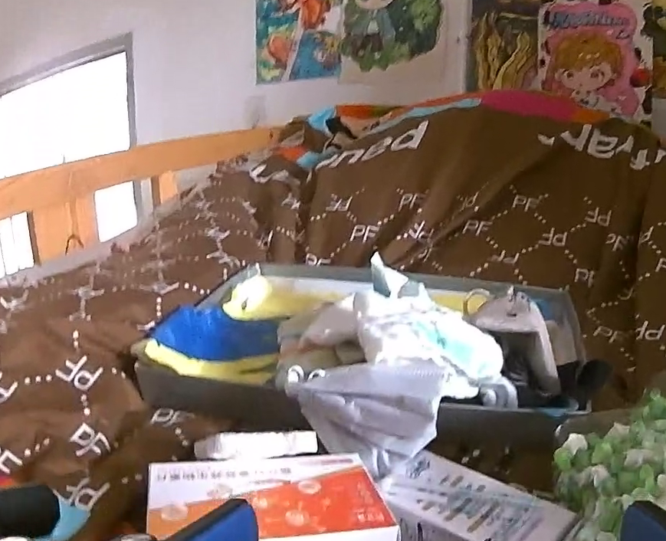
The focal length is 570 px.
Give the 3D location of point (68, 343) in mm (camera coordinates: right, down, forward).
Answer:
(-228, 52, 446)

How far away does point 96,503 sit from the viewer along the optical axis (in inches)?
11.95

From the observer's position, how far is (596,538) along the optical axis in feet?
0.775

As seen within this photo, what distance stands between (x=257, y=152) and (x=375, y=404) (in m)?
0.886

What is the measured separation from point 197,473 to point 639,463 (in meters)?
0.248

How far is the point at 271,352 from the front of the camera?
20.94 inches

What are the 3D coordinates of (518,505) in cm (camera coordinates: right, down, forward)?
(10.2, 13.0, 28.5)

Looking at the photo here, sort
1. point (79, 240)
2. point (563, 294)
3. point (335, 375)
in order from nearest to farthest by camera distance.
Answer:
point (335, 375) → point (563, 294) → point (79, 240)

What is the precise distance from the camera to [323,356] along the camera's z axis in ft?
1.479

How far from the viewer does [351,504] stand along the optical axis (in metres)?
0.280

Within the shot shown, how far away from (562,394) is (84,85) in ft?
6.335

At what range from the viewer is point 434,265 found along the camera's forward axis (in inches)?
26.65

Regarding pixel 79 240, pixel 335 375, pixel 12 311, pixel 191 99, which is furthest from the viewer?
pixel 191 99

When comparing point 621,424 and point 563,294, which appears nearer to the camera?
point 621,424

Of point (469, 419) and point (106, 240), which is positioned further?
point (106, 240)

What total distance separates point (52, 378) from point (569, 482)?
0.388 meters

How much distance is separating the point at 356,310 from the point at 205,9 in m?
1.374

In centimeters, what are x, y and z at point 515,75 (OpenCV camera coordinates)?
(38.7, -45.2, 118.5)

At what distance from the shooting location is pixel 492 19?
1176 millimetres

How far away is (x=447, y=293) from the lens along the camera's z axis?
0.607m

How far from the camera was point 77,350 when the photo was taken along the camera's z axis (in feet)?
1.463

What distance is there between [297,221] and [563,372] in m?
0.468

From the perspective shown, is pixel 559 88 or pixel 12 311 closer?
pixel 12 311
